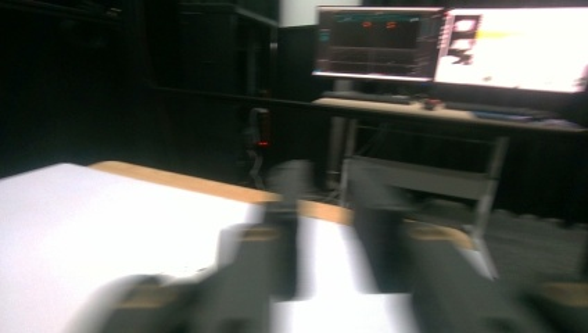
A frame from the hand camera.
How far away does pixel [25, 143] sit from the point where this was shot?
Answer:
I'd estimate 1015 millimeters.
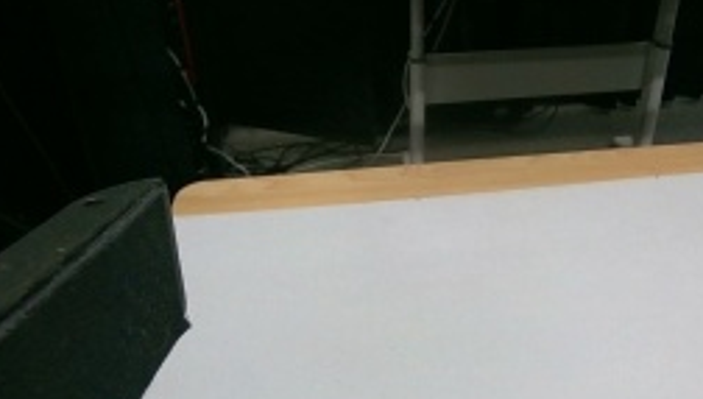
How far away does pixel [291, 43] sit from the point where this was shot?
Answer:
I'd estimate 2126 millimeters.
